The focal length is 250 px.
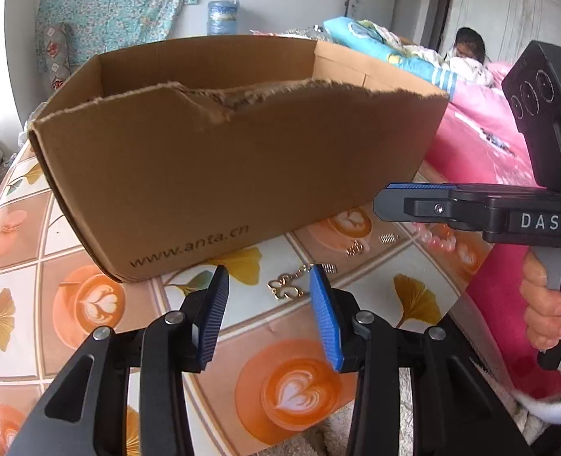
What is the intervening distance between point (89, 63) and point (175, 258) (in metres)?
0.199

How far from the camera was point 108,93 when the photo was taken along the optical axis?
0.200 m

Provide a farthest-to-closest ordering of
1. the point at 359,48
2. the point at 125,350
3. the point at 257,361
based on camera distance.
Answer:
the point at 359,48
the point at 257,361
the point at 125,350

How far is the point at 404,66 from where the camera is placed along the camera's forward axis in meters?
0.574

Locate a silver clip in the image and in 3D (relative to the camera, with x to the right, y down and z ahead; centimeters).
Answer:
(388, 238), at (9.1, 1.0, 19.7)

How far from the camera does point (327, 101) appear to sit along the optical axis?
10.7cm

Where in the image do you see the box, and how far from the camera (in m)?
[227,164], 0.108 m

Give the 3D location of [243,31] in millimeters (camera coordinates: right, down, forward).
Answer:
(-306, -1705, 1649)

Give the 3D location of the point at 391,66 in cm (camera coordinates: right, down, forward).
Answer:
(12.9, -18.1, 21.8)

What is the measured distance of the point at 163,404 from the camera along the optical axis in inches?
1.76

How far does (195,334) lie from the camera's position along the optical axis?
0.075 metres

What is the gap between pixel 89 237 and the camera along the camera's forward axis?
3.79 inches

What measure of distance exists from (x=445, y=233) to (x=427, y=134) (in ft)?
0.325

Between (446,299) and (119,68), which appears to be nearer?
(446,299)

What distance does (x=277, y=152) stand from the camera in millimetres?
117

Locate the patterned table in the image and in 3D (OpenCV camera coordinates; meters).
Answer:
[78,301], at (-0.132, 0.052, 0.119)

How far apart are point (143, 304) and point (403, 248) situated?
19.9 cm

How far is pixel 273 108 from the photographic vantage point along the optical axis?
96 millimetres

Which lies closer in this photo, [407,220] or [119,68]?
[407,220]

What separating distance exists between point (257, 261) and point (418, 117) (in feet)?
0.542

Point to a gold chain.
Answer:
(288,288)
